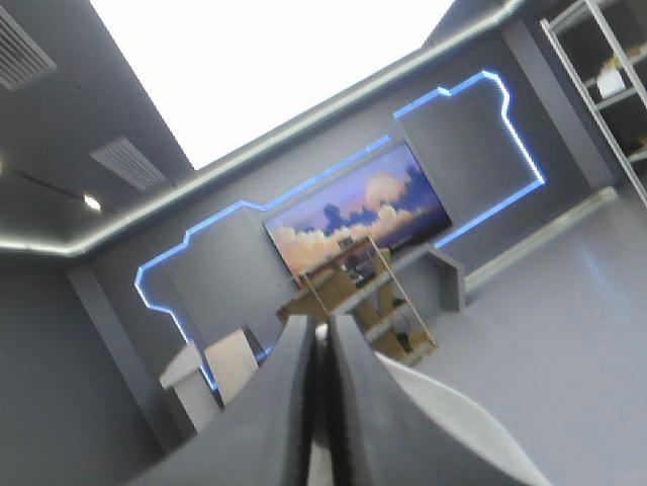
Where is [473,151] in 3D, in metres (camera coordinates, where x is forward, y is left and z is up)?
(5.773, -1.772, 0.768)

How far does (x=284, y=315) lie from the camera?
4391mm

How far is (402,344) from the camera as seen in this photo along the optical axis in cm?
418.6

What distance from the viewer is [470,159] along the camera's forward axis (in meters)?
5.749

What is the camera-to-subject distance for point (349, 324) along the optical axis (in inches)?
4.28

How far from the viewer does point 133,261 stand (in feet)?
17.191

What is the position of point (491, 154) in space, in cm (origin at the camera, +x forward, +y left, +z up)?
(578.1, -198.2, 73.3)

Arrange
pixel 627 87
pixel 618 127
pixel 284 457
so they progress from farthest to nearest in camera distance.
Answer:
pixel 618 127, pixel 627 87, pixel 284 457

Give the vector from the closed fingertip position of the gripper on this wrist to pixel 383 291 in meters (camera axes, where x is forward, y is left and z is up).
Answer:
(4.173, -0.549, -0.596)

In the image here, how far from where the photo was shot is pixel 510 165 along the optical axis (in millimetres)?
5766

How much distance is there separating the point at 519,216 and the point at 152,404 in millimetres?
4362

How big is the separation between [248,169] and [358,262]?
1.861 meters

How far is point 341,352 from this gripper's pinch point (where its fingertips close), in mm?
25

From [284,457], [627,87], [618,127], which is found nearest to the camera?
[284,457]

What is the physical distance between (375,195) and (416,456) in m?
5.466

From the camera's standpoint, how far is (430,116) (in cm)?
582.1

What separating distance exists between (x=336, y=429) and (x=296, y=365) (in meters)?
0.016

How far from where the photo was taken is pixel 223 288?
5.184m

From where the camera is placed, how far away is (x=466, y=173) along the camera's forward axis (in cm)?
570.6

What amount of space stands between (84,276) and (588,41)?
549.8cm

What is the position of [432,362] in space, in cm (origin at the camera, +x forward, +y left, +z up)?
(393.5, -88.2, -113.6)

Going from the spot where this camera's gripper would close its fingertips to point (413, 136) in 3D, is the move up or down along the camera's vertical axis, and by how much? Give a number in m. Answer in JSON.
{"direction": "up", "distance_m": 0.973}

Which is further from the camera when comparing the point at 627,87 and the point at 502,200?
the point at 502,200

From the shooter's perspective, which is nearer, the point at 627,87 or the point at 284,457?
the point at 284,457

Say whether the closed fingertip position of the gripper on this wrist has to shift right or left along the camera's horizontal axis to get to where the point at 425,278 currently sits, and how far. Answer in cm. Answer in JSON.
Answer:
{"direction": "right", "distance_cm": 102.3}

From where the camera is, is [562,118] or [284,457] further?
[562,118]

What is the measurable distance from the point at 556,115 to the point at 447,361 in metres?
3.607
